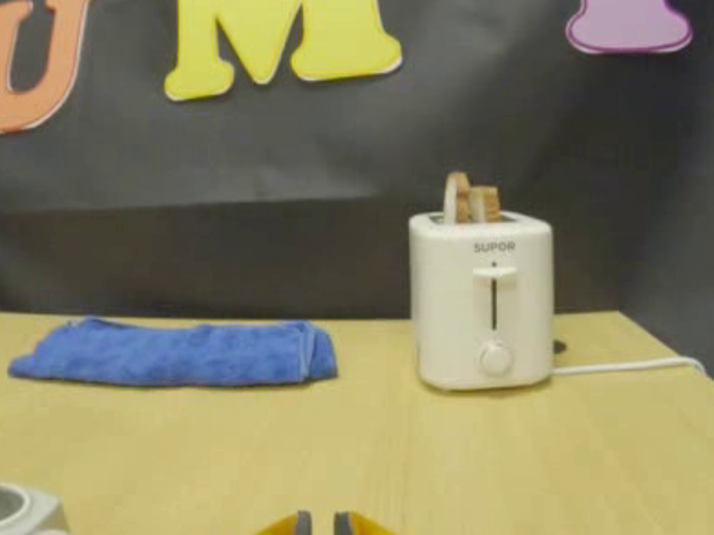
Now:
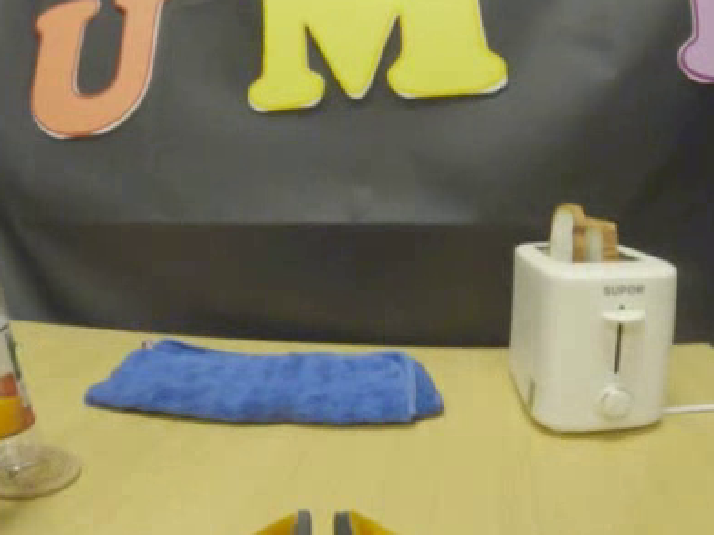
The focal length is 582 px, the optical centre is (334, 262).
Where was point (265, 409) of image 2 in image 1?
[167, 374]
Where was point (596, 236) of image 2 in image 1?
[478, 201]
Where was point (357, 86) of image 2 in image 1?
[263, 73]
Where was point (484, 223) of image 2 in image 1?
[383, 197]
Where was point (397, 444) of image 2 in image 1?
[289, 404]
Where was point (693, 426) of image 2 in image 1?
[583, 385]
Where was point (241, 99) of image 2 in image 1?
[158, 89]
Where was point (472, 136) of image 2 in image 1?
[370, 114]
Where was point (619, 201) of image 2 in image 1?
[514, 172]
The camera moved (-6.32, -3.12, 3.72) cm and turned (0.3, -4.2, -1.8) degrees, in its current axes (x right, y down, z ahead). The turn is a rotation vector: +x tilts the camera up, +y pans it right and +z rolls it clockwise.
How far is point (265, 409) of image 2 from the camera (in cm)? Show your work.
Same point in image 1: (167, 374)
Lens distortion: too large to triangulate
Depth: about 52.4 cm
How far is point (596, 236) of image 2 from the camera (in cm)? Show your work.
Same point in image 1: (478, 201)
Lens distortion: too large to triangulate
Depth: about 51.0 cm
